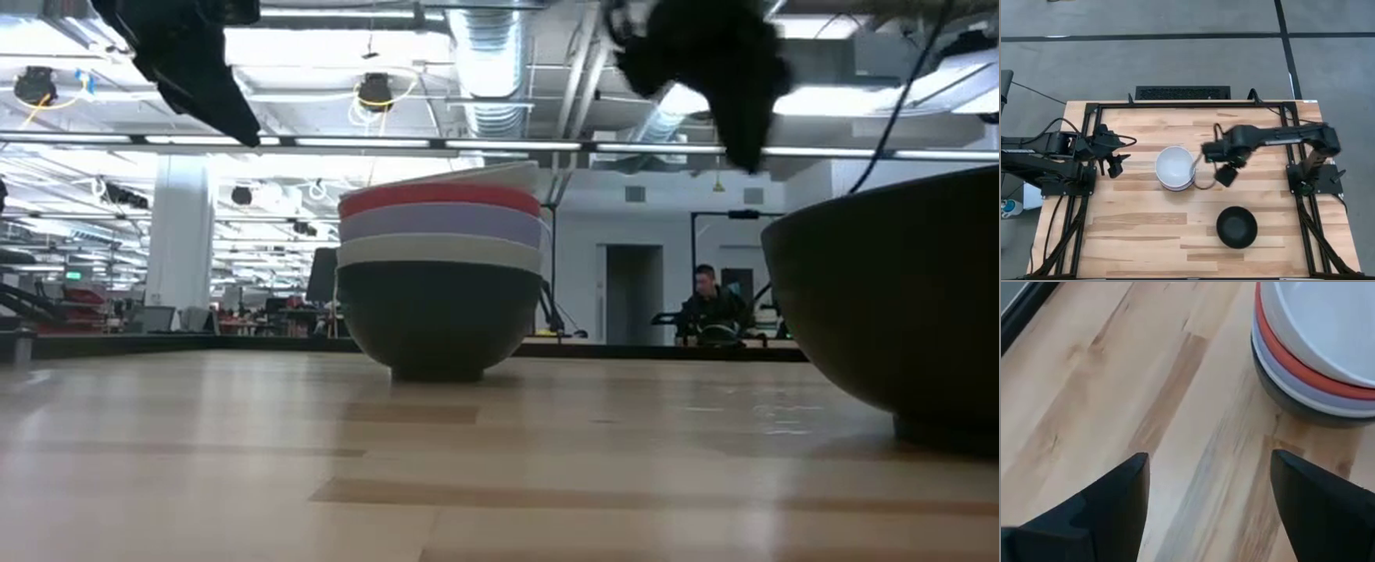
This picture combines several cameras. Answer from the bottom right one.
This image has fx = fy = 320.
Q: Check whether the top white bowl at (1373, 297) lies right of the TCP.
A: yes
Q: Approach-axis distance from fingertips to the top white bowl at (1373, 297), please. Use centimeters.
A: Around 15.7 cm forward.
